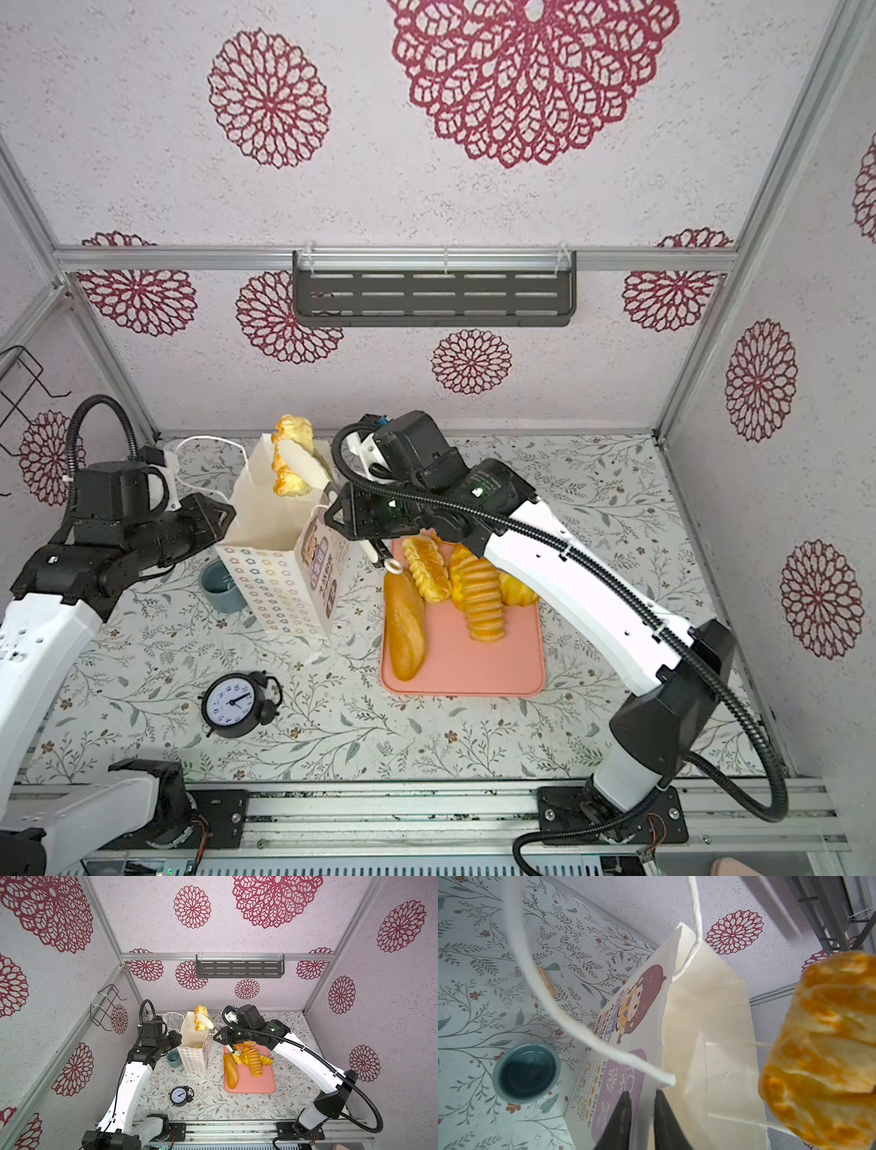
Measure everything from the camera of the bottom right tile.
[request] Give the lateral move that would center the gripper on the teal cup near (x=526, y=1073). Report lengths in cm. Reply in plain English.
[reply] For the teal cup near (x=526, y=1073): 19.5 cm left.
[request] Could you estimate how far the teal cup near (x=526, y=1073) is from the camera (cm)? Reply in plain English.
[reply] Roughly 25.8 cm.
